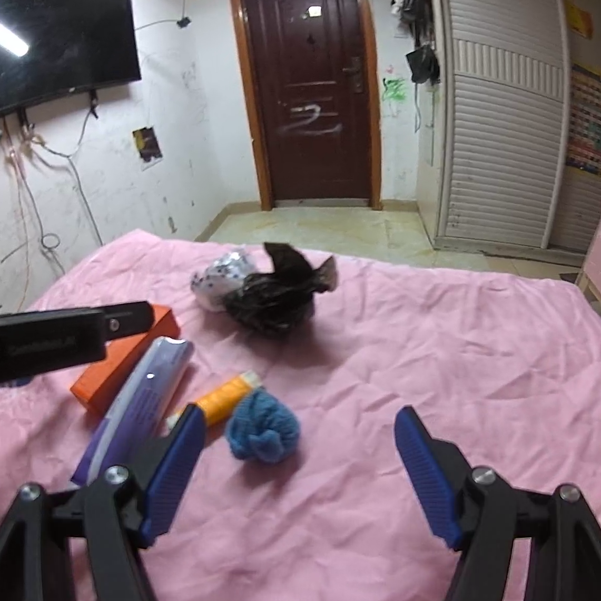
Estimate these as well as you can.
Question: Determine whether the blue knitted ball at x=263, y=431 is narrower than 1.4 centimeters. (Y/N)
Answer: N

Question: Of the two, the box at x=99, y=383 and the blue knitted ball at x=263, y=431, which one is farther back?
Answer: The box sits farther back.

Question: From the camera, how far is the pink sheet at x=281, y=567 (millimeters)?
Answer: Depth: 111 millimeters.

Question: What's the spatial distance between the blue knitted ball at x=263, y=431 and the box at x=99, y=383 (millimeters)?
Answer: roughly 110 millimeters

